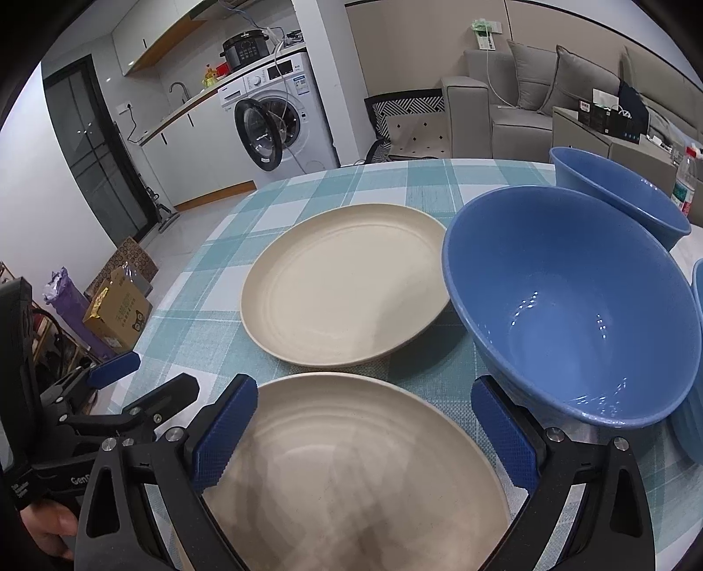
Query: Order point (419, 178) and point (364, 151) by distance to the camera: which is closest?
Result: point (419, 178)
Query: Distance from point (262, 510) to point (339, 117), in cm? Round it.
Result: 160
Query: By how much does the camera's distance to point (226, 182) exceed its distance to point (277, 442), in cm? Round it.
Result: 161
